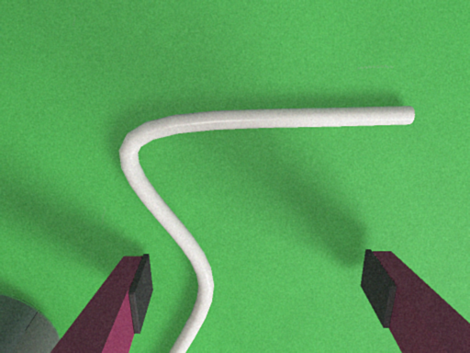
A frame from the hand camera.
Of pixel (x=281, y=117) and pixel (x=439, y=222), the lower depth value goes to pixel (x=281, y=117).
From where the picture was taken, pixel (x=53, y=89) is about 4.3 in away.
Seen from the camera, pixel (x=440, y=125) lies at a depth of 4.8 in.
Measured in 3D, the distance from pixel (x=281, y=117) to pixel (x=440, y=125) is 2.2 in.
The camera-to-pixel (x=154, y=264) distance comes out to 5.3 in.
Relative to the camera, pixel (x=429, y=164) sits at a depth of 5.0 in.
